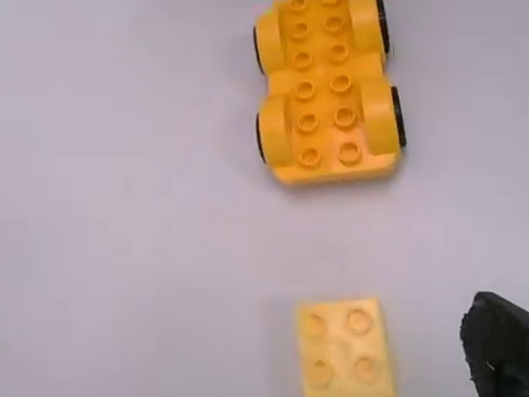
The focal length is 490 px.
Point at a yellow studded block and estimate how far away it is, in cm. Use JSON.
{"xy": [350, 393], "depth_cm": 17.0}
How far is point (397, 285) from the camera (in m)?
0.196
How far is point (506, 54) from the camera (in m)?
0.216
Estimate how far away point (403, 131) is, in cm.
19.8
